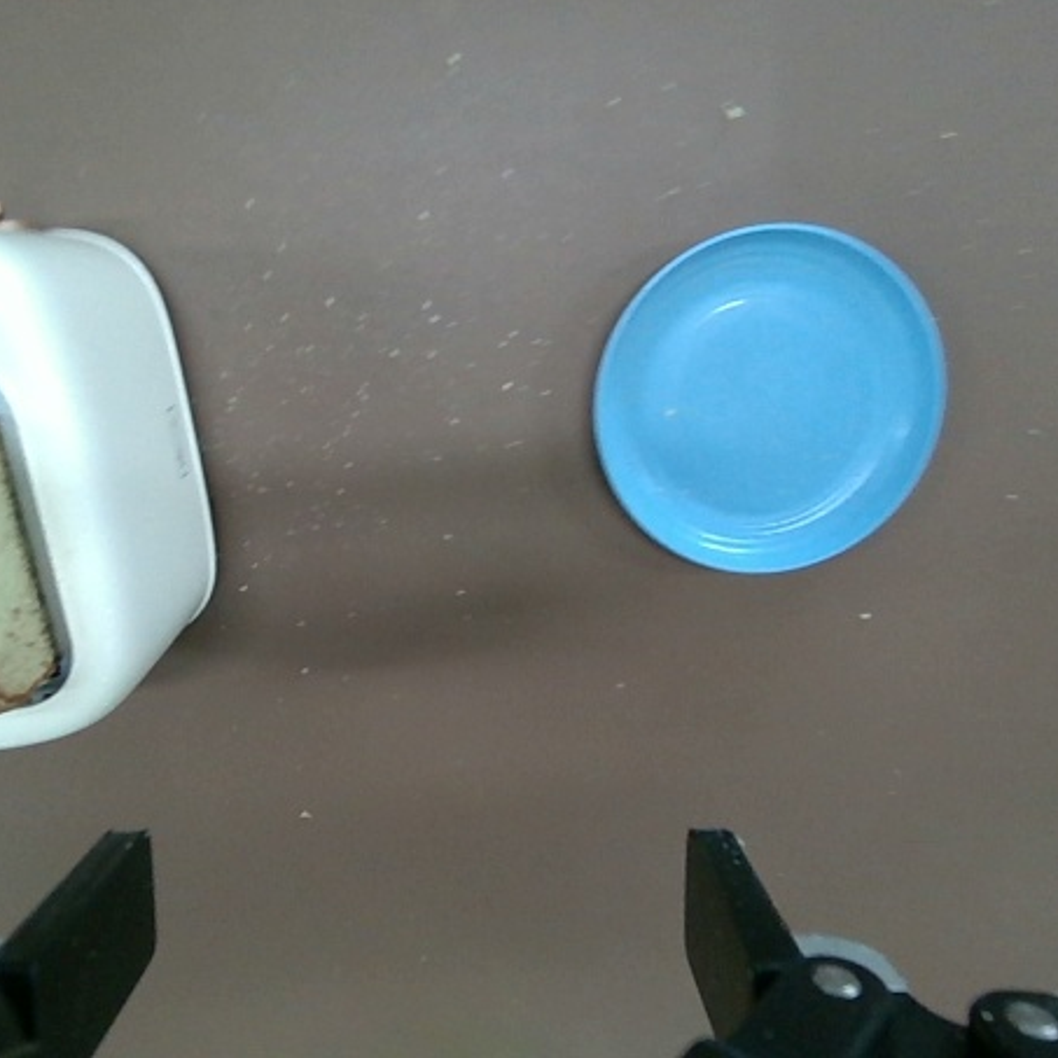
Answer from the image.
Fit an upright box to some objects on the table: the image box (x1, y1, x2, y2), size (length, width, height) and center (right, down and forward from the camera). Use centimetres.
1. blue plate: [593, 224, 946, 572], [19.5, 19.1, 2.2], [13.6, -7.2, 52.8] cm

